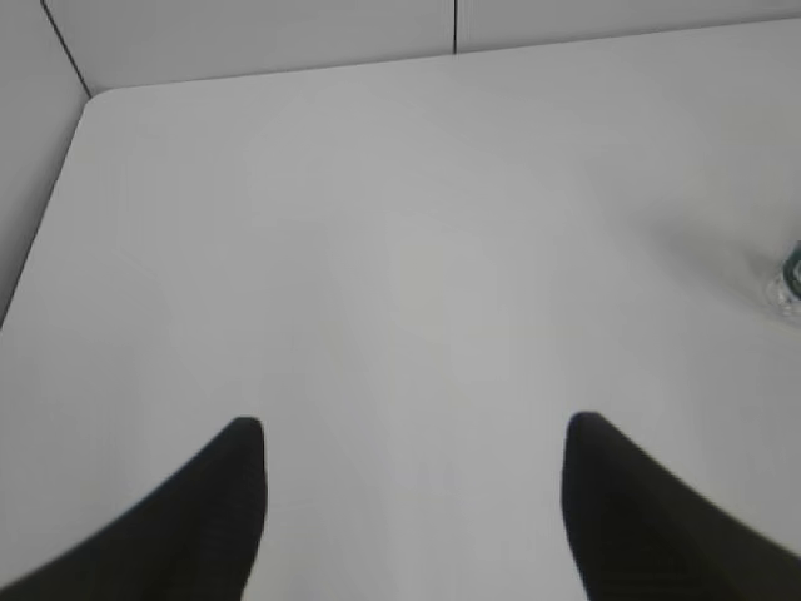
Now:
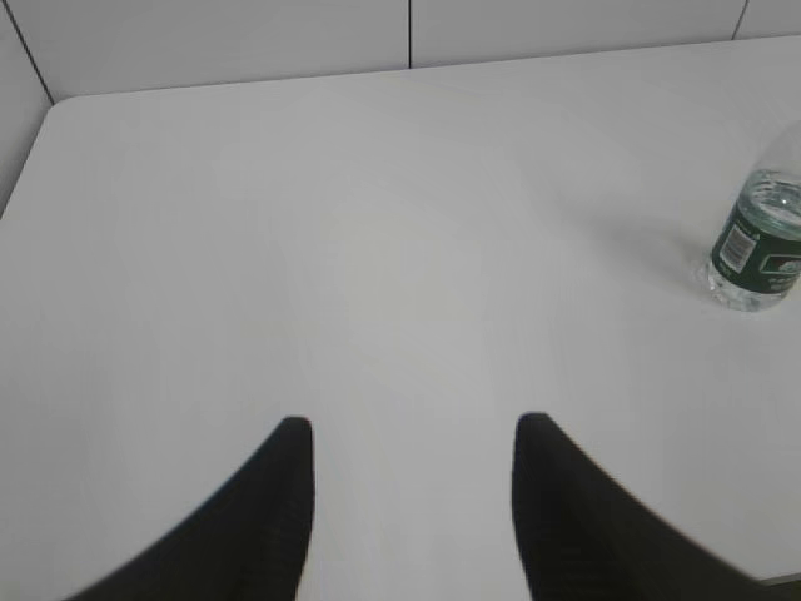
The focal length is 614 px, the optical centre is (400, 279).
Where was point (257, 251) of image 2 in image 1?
[298, 258]
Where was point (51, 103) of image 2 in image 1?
[88, 96]
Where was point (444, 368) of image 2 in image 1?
[494, 391]
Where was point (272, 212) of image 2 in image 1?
[312, 216]
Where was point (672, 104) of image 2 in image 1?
[738, 93]
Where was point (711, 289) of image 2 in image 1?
[780, 305]
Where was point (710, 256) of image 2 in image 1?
[782, 270]
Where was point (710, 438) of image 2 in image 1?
[779, 475]
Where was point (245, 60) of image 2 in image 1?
[283, 49]
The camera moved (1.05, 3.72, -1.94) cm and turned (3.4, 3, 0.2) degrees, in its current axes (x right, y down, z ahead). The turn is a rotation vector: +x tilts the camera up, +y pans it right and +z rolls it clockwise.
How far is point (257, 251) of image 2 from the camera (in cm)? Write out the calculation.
Match in image 1: (298, 258)
Lens distortion: small
With the camera's turn undone = (298, 258) rotated by (-3.4, -3, -0.2) degrees = (265, 295)
Parallax in y = 295 - 251 = 44 px
Pixels from centre = 295 - 279 = 16 px
Depth = (focal length · move down - pixels from centre · move ahead) / parallax = (614 · 3.72 - 16 · (-1.94)) / 44 = (2284.08 - (-31.04)) / 44 = 2315.12 / 44 = 52.6 cm
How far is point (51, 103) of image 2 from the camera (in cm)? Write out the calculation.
Match in image 1: (88, 96)
Lens distortion: small
With the camera's turn undone = (88, 96) rotated by (-3.4, -3, -0.2) degrees = (51, 132)
Parallax in y = 132 - 103 = 29 px
Pixels from centre = 132 - 279 = -147 px
Depth = (focal length · move down - pixels from centre · move ahead) / parallax = (614 · 3.72 - (-147) · (-1.94)) / 29 = (2284.08 - 285.18) / 29 = 1998.9 / 29 = 68.9 cm
